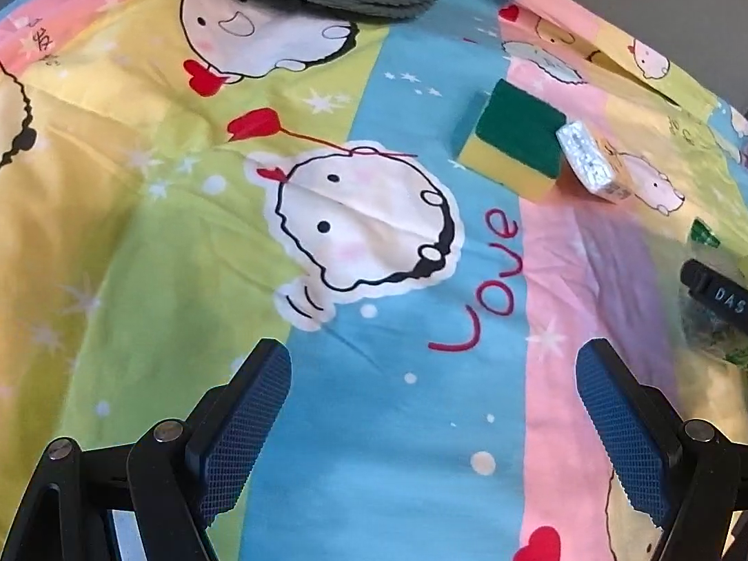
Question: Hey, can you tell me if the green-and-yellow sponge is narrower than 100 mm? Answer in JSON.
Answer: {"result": true}

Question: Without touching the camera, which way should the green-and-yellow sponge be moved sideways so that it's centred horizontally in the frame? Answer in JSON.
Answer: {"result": "left"}

